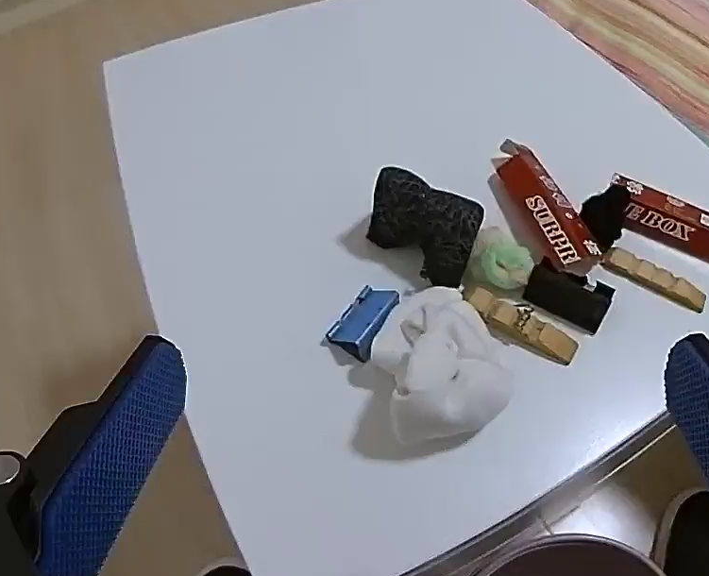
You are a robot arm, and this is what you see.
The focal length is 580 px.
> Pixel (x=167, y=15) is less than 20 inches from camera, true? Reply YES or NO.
NO
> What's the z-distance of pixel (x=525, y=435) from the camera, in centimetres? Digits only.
23.0
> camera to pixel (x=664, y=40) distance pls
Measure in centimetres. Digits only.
55.2
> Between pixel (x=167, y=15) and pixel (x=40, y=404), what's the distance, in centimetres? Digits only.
105.6
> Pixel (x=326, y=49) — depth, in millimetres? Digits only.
391
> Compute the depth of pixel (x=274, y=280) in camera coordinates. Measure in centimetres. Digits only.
27.8
